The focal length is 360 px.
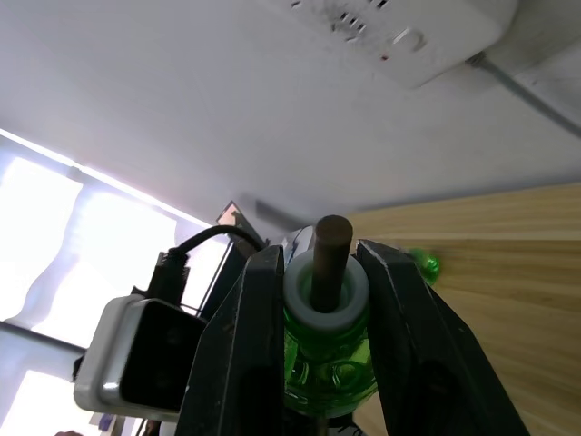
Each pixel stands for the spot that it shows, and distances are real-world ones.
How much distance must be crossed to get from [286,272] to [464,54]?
0.690 feet

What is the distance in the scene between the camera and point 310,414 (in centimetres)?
9.7

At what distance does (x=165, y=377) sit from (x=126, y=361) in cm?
1.7

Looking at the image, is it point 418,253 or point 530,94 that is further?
point 418,253

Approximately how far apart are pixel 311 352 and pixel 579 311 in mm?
261

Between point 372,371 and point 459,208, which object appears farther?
point 459,208

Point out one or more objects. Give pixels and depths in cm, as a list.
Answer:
- dark wick (332, 238): 7.1 cm

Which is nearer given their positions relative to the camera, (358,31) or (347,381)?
(347,381)

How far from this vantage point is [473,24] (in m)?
0.199

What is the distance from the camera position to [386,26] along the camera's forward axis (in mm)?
224

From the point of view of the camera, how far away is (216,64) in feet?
1.387

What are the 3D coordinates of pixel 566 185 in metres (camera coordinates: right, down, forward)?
(0.236, -0.029, 0.299)

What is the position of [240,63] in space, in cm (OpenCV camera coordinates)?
(-5.6, -17.6, 39.8)

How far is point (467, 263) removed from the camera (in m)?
0.365

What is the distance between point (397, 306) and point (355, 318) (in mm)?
14

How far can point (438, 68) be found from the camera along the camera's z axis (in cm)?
24.1

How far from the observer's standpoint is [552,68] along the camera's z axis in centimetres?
23.0

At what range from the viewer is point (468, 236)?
1.240 feet
